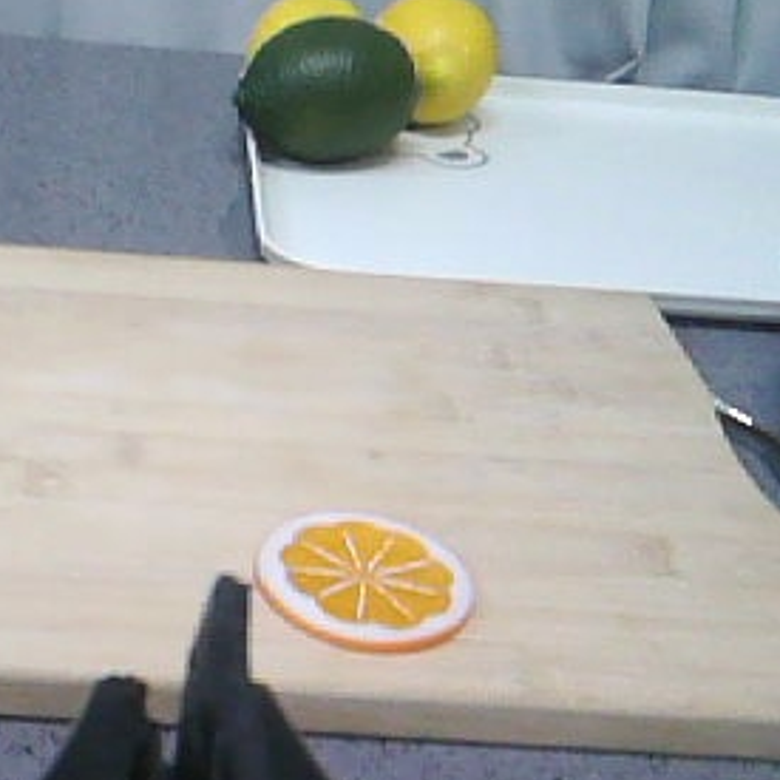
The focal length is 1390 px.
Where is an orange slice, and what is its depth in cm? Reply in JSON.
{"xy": [358, 582], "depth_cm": 36.8}
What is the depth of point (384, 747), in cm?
34.7
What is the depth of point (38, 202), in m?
0.609
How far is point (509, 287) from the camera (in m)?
0.536
